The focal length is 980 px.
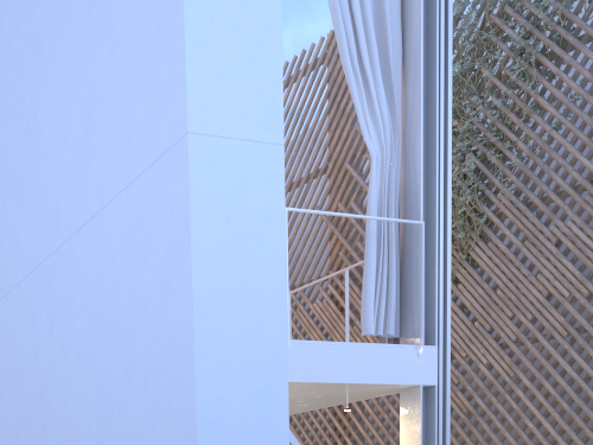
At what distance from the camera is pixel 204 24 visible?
6.44ft

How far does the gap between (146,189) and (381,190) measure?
2.66 m

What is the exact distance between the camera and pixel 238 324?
6.10 feet

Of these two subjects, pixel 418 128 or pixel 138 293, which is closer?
pixel 138 293

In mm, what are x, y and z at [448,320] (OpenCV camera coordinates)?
(663, 406, 4516)

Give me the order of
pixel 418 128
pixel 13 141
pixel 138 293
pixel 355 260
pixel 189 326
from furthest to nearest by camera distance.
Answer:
pixel 355 260
pixel 418 128
pixel 13 141
pixel 138 293
pixel 189 326

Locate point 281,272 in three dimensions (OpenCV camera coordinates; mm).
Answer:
(-25, 84, 1929)

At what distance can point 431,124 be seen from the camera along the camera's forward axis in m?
4.72

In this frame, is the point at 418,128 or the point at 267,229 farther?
the point at 418,128

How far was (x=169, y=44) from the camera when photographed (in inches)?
78.7

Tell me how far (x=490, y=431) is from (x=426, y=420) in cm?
209

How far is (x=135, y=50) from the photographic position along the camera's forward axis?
2.14 meters

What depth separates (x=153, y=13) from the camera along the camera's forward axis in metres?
2.07

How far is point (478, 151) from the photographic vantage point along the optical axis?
7.00 metres

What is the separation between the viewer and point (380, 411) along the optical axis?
23.7ft

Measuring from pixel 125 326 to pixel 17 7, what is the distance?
115cm

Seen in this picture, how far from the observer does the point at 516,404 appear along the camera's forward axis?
6.26m

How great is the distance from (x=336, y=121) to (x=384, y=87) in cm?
344

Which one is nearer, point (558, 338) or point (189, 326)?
point (189, 326)

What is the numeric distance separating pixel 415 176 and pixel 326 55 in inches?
158

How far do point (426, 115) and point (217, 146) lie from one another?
9.61 ft

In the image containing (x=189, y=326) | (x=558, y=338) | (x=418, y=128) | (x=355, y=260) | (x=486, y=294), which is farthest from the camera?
(x=355, y=260)

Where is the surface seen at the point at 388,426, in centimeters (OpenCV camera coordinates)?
(69, 137, 721)
